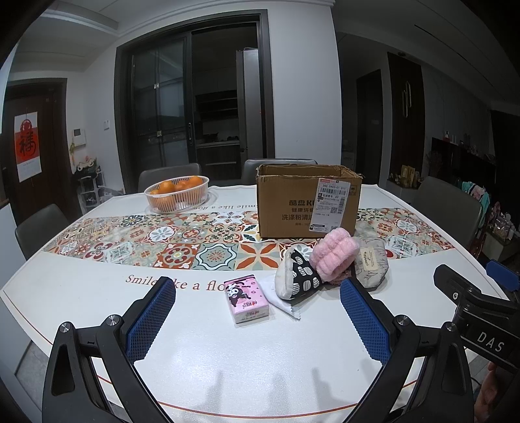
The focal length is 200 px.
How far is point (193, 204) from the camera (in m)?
0.680
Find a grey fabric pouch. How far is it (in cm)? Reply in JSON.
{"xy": [370, 265], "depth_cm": 30.5}
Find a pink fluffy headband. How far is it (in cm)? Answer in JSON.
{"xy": [335, 255], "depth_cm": 28.8}
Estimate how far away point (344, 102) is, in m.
3.036
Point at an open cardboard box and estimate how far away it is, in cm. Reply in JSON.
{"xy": [307, 199], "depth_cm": 42.1}
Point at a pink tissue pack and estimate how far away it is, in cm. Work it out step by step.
Pixel: (246, 299)
Edges: (229, 303), (263, 294)
Size in pixels = √((263 - 229)² + (303 - 294)²) = 35 px
Real size ≈ 5.1 cm
Distance from the camera = focal length × real size / size in pixels = 200 × 5.1 / 35 = 29.1 cm
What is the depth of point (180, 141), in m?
1.692
